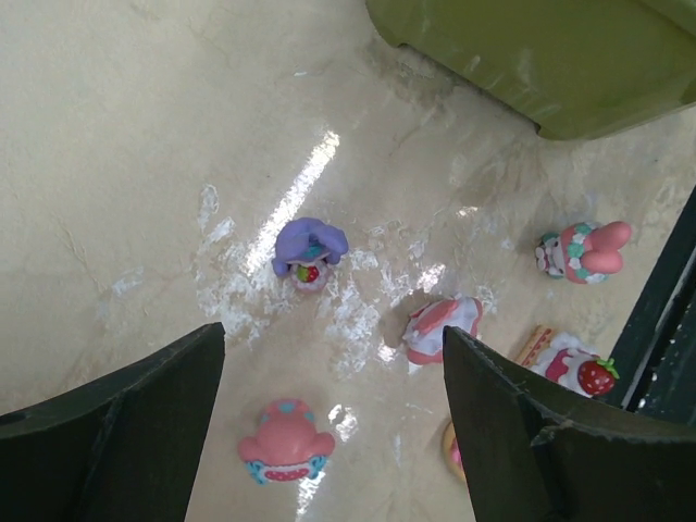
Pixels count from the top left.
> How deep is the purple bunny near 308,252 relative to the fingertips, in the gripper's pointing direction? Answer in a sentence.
The purple bunny near 308,252 lies ahead of the gripper tips, along the gripper axis, by 89 mm.
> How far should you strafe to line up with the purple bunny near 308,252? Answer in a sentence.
The horizontal offset in the image from the tool tip to the purple bunny near 308,252 is 18 mm to the left.
